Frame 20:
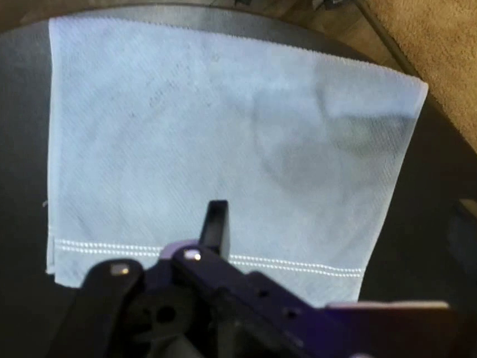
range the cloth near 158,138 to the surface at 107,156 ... 6.5 centimetres.
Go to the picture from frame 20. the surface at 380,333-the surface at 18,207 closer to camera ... The surface at 380,333.
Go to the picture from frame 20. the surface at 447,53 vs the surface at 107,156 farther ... The surface at 447,53.
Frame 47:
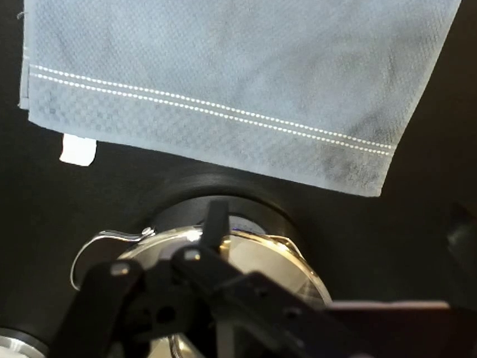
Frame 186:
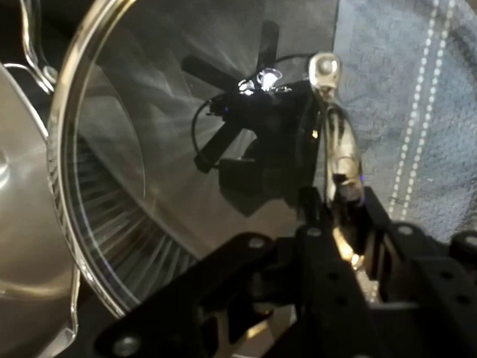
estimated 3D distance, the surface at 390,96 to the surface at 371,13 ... 5.3 centimetres.
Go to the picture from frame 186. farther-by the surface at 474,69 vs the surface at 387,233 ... 11.5 centimetres.
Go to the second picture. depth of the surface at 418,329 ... 8.8 centimetres.
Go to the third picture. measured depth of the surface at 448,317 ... 8.2 centimetres.
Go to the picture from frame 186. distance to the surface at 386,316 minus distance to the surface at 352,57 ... -16.5 centimetres.
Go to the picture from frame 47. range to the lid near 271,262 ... 38.7 centimetres.
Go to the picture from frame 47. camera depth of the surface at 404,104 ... 43.7 centimetres.
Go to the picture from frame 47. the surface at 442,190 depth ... 47.1 centimetres.
